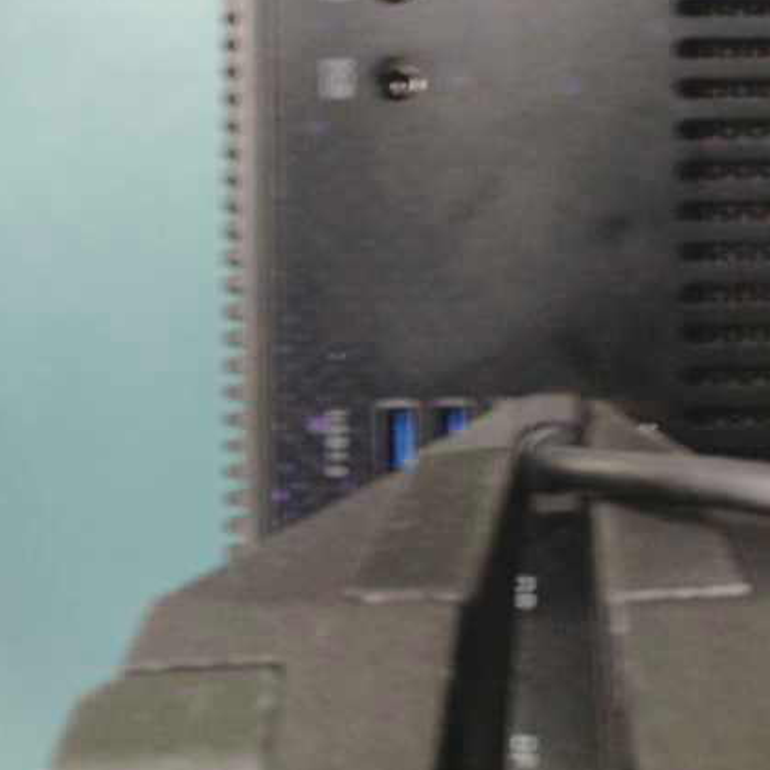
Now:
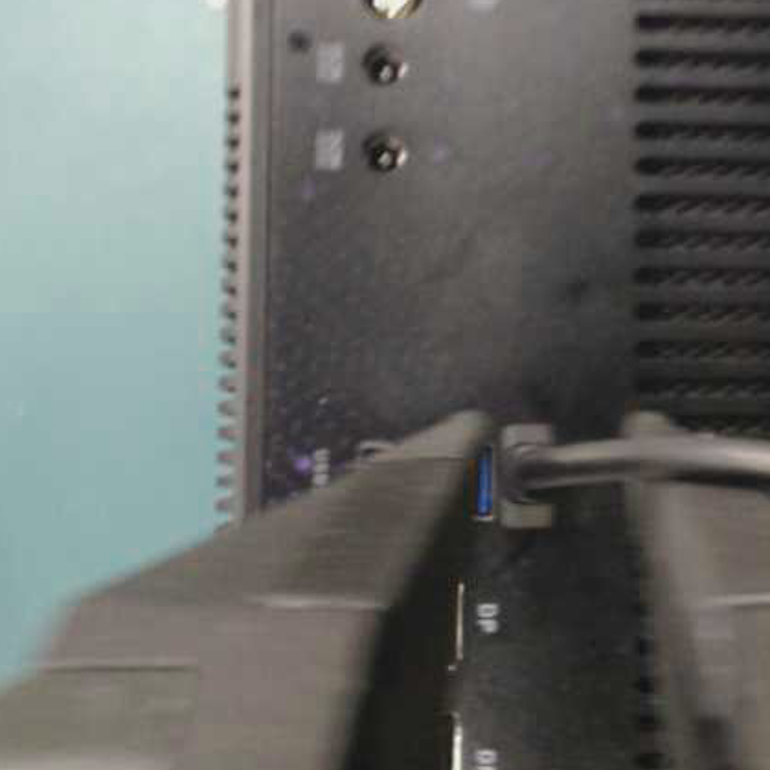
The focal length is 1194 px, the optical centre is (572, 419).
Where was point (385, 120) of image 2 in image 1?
[397, 43]
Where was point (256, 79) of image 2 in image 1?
[256, 3]
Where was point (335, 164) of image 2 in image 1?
[344, 94]
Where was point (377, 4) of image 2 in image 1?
out of view
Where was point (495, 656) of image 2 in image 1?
[534, 635]
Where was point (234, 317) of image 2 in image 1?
[238, 264]
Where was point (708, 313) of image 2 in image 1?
[761, 252]
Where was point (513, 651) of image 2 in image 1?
[553, 629]
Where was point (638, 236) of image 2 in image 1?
[681, 166]
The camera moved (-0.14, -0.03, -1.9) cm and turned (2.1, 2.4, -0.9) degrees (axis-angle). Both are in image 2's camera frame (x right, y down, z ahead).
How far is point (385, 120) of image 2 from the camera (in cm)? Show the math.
Match in image 1: (397, 43)
Lens distortion: small
With the camera's turn undone = (397, 43) rotated by (-2.1, -2.4, 0.9) degrees = (353, 85)
Parallax in y = 85 - 120 = -35 px
Pixels from centre = 85 - 419 = -334 px
Depth = (focal length · move down - pixels from centre · move ahead) / parallax = (1194 · (-0.03) - (-334) · (-1.9)) / (-35) = (-35.82 - 634.6) / (-35) = -670.42 / (-35) = 19.2 cm
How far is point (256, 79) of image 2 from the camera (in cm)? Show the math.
Match in image 1: (256, 3)
Lens distortion: small
With the camera's turn undone = (256, 3) rotated by (-2.1, -2.4, 0.9) degrees = (212, 42)
Parallax in x = 212 - 256 = -44 px
Pixels from centre = 212 - 572 = -360 px
Depth = (focal length · move right - pixels from centre · move ahead) / parallax = (1194 · (-0.14) - (-360) · (-1.9)) / (-44) = (-167.16 - 684) / (-44) = -851.16 / (-44) = 19.3 cm
